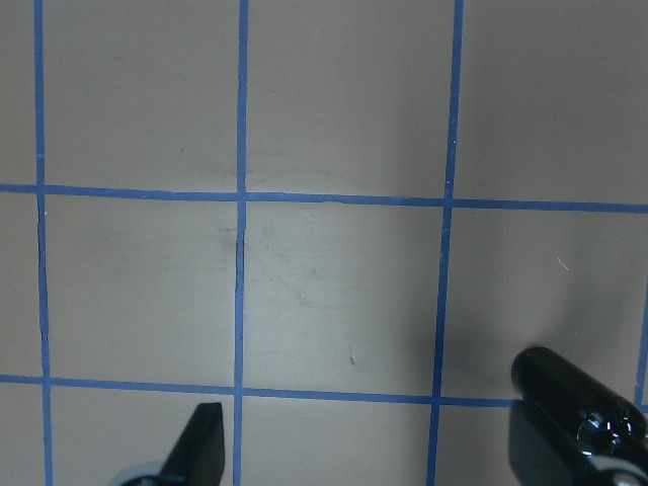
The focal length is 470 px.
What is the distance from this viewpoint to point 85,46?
538mm

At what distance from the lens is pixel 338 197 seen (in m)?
0.546

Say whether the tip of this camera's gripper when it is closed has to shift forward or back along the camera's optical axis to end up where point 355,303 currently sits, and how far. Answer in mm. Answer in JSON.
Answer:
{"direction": "forward", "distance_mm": 397}

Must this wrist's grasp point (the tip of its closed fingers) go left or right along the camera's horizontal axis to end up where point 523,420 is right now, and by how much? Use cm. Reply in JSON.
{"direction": "right", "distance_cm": 4.4}

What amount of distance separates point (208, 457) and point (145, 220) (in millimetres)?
473

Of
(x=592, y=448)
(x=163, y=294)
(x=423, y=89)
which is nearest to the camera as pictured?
(x=592, y=448)

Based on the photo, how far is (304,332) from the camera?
56.3 cm

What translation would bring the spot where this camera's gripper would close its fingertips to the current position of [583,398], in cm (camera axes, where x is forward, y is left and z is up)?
(26.2, -21.9, -8.3)

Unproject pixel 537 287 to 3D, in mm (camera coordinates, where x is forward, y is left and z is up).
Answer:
(548, -244, -53)

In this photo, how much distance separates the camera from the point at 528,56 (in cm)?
52.2

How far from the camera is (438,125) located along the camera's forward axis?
1.750 feet

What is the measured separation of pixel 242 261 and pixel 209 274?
0.143ft

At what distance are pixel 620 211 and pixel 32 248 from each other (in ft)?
2.274

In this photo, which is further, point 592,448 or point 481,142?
point 481,142

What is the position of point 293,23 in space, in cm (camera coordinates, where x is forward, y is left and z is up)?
(52.8, 4.0, 24.6)

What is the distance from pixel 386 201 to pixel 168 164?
0.847ft

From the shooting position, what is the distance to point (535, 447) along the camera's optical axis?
0.418ft

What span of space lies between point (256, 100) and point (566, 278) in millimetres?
414

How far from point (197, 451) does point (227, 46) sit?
50.4cm

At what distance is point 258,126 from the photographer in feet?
1.773

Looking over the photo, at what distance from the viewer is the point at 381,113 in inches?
21.04

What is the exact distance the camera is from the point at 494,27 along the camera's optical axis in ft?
1.708

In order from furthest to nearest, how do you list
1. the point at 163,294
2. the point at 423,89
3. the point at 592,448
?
the point at 163,294 → the point at 423,89 → the point at 592,448

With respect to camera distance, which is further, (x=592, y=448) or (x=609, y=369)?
(x=609, y=369)

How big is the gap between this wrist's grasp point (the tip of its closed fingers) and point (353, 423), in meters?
0.443

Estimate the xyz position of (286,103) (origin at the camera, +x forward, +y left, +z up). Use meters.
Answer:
(0.537, 0.049, 0.159)

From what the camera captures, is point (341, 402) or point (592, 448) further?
point (341, 402)
